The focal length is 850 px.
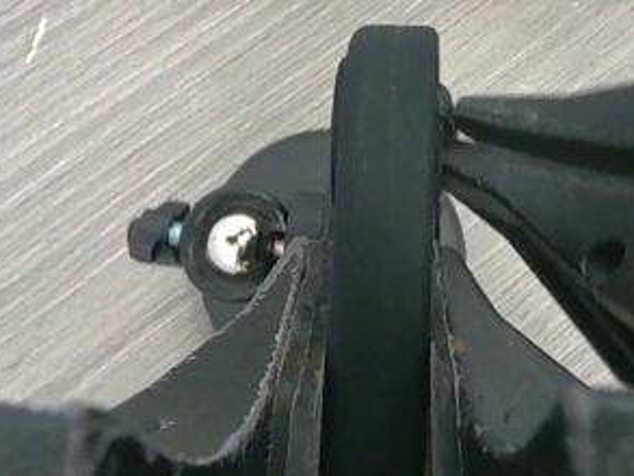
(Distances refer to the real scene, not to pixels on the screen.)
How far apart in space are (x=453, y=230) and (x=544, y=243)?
23.1 centimetres

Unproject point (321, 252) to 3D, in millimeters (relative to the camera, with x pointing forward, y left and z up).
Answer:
(138, -1, -2)

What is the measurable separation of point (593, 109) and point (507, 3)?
0.905 feet

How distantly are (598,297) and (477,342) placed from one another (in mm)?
41

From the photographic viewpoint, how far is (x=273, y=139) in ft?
1.299

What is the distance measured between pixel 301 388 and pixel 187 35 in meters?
0.346

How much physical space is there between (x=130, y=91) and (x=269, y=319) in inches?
12.46

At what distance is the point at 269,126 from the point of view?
0.398 meters

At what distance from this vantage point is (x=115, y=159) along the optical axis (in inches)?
15.54

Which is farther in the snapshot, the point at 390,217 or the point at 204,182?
the point at 204,182

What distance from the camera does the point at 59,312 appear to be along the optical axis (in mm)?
379

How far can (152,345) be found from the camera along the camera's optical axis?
37.6 centimetres

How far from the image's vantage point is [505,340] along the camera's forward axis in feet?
0.322

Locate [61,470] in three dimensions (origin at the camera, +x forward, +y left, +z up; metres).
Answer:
(0.034, 0.010, -0.009)

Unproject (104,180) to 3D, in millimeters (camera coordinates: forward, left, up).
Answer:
(392, 95, 27)

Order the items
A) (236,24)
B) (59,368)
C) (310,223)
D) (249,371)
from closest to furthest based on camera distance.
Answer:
(249,371) < (310,223) < (59,368) < (236,24)

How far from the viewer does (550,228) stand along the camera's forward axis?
0.148 m

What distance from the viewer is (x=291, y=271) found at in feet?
0.416

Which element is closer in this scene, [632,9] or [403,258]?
[403,258]

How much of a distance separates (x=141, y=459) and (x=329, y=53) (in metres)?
0.380

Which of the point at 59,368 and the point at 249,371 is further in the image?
the point at 59,368

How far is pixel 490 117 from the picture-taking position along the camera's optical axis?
0.180m

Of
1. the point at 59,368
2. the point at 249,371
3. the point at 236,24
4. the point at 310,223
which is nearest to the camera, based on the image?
the point at 249,371
